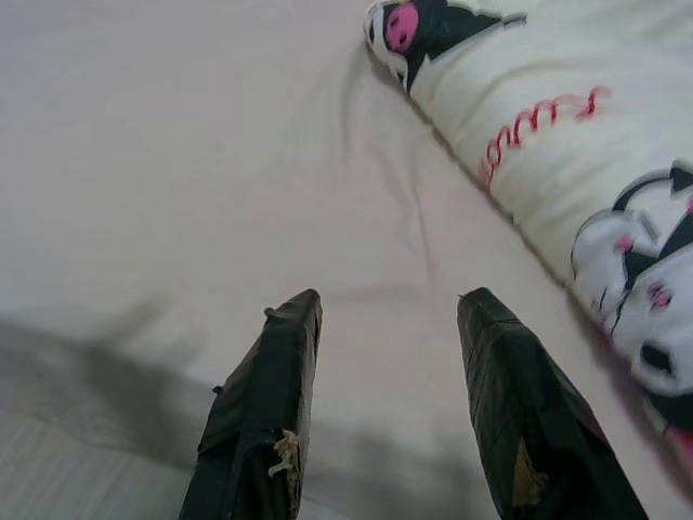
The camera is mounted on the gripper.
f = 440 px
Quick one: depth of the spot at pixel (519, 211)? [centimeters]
Approximately 33.1 centimeters.

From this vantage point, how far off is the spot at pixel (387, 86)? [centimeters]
Approximately 49.0 centimeters.

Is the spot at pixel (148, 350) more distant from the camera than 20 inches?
No.

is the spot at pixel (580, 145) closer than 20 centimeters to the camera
No.

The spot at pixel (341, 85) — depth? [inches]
Approximately 19.7 inches.

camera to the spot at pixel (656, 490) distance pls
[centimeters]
Approximately 24.3 centimeters.

